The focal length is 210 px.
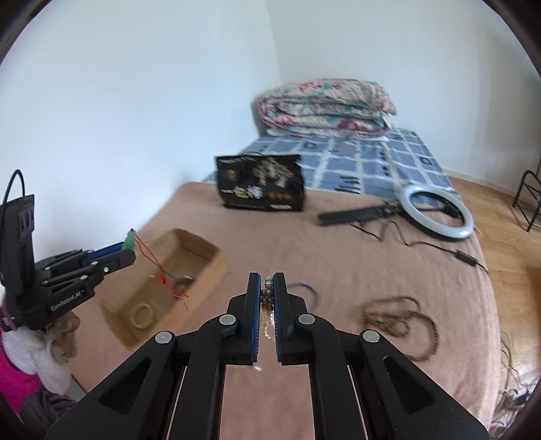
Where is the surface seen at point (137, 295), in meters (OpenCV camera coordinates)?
(-0.285, 0.157, 0.376)

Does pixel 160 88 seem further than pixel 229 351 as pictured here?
Yes

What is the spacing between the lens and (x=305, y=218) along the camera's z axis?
50.6cm

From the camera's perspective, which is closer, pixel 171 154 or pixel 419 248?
pixel 419 248

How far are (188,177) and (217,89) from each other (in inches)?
16.83

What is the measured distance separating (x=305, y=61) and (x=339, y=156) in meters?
0.924

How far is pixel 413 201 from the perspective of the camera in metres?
0.493

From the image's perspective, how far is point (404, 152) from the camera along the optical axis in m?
0.804

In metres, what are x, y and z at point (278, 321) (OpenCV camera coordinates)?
(0.005, 0.041, 0.081)

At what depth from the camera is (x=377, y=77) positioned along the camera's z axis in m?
0.990

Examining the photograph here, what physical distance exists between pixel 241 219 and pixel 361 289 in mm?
340

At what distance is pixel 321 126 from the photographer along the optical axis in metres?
0.983

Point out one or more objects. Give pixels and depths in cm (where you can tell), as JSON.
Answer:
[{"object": "red cord", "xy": [164, 279]}, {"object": "cream bead bracelet", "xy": [144, 315]}, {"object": "box", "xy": [206, 252], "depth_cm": 42.0}, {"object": "brown bead necklace", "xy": [399, 322]}]

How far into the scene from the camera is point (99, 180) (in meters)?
0.425

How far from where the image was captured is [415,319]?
0.255 meters

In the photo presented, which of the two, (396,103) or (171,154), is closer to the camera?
(171,154)

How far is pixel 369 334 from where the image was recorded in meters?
0.065

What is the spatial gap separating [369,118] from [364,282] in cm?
90.3
